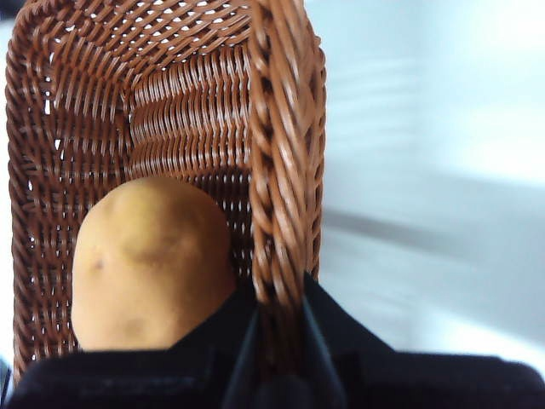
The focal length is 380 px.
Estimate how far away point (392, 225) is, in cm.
21.3
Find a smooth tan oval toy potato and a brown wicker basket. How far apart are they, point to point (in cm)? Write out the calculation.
Smooth tan oval toy potato: pixel (152, 273), depth ≈ 14.3 cm
Brown wicker basket: pixel (201, 93), depth ≈ 21.2 cm
Offset in the image plane ≈ 8.7 cm
Depth offset = 21.2 - 14.3 = 6.9 cm
Straight-line distance = √(offset in the image plane² + depth offset²) = √(8.7² + 6.9²) = 11.1 cm
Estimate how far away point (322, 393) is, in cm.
8.6
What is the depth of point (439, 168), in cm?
20.1
